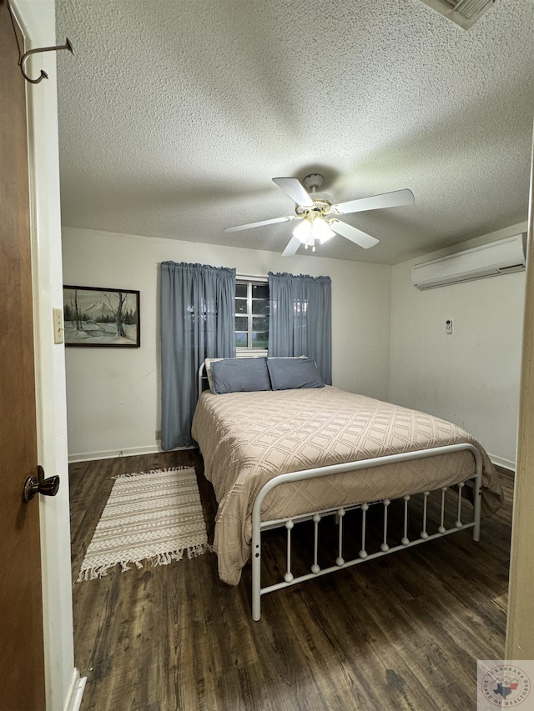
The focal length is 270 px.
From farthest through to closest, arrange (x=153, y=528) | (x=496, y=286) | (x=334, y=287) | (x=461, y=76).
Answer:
(x=334, y=287) > (x=496, y=286) > (x=153, y=528) > (x=461, y=76)

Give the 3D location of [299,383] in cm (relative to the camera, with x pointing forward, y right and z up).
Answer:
(321, 38, -33)

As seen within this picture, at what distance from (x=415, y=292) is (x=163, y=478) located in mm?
3824

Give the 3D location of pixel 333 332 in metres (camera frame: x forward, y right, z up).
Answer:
(3.88, 0.94, 0.33)

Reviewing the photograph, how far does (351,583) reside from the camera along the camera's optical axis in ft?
4.80

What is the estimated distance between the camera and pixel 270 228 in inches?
110

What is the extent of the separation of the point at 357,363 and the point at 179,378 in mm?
2512

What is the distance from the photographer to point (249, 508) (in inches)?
48.9

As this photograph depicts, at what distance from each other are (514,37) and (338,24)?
2.21ft

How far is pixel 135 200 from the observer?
7.48ft

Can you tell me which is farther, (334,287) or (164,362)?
(334,287)

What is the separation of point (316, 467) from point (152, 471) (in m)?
2.00

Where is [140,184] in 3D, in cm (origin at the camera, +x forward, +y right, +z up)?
(205, -94, 128)

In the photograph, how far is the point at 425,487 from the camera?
1.53 m

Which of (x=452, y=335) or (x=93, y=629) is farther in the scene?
(x=452, y=335)

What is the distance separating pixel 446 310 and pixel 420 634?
319 cm

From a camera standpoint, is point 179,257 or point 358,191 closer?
point 358,191

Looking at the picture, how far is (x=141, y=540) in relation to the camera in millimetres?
1739

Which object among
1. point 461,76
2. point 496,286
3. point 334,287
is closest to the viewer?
point 461,76

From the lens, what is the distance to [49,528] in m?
0.80

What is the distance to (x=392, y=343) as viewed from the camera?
13.8 feet

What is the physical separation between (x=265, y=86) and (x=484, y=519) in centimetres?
293

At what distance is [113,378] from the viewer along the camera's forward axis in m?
3.04
